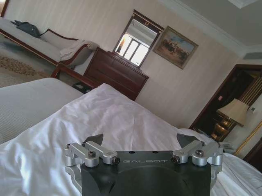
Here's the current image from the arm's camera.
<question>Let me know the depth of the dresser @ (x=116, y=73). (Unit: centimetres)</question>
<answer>~317.2 centimetres</answer>
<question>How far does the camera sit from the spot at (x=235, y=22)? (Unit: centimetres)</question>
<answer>~284.8 centimetres</answer>
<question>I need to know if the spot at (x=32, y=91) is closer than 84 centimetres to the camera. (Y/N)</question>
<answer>N</answer>
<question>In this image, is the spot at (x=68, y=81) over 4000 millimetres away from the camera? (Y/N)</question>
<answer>N</answer>
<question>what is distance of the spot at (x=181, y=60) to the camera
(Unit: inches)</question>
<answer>~139.3 inches</answer>
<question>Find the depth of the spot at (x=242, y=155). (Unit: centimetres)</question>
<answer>~222.0 centimetres</answer>
